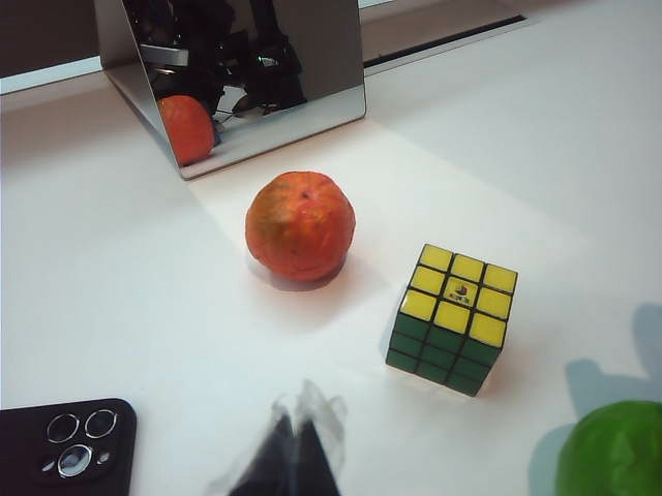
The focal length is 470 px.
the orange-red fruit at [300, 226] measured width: 71 millimetres
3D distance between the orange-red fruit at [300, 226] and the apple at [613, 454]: 203 millimetres
